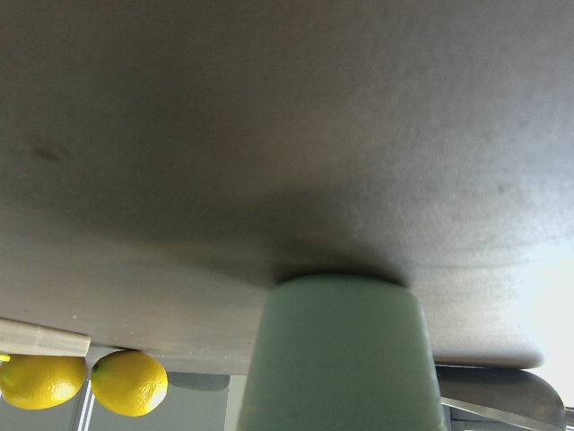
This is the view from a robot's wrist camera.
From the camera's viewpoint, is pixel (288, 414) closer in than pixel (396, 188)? No.
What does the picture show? A pale green object stands out against a dull brownish-grey surface, with yellow fruit at the lower left and a dark rounded object at the lower right.
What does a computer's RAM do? It temporarily holds the data and programs the computer is currently using.
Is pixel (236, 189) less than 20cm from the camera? Yes.
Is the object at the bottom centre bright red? No, the object at the bottom centre is pale green.
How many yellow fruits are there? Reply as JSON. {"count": 2}
